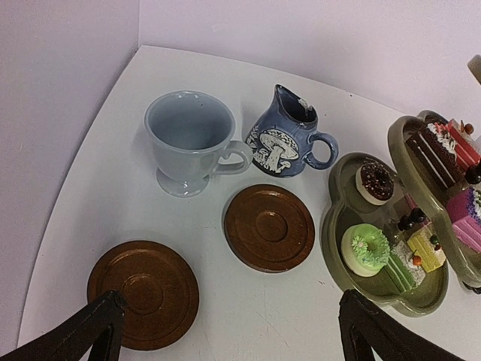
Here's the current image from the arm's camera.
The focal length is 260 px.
Q1. If the gripper were lined up over the mug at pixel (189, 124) but meant to reach the green cake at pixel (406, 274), which way should it shift in the image, left or right?
A1. Right

Q2. Which way, right or left in the camera's view, would the mug move if kicked on the side turned away from the green cake?
A2. Right

